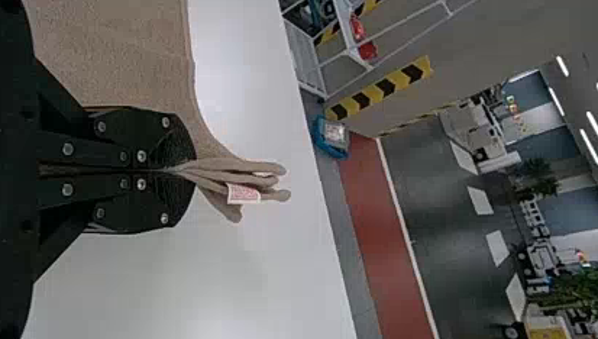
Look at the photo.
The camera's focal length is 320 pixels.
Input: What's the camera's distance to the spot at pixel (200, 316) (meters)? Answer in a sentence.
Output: The distance between the lens and the spot at pixel (200, 316) is 0.280 m.
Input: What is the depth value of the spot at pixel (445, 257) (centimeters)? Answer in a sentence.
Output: Seen from the camera, the spot at pixel (445, 257) lies at a depth of 349.5 cm.
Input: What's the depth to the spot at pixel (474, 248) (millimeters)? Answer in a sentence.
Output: From where the picture was taken, the spot at pixel (474, 248) is about 4612 mm away.
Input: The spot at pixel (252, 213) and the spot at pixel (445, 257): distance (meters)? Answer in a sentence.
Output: The direct distance between the spot at pixel (252, 213) and the spot at pixel (445, 257) works out to 3.675 m.
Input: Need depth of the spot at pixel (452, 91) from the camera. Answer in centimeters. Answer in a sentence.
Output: In camera coordinates, the spot at pixel (452, 91) has a depth of 229.4 cm.
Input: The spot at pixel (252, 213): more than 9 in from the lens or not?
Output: yes
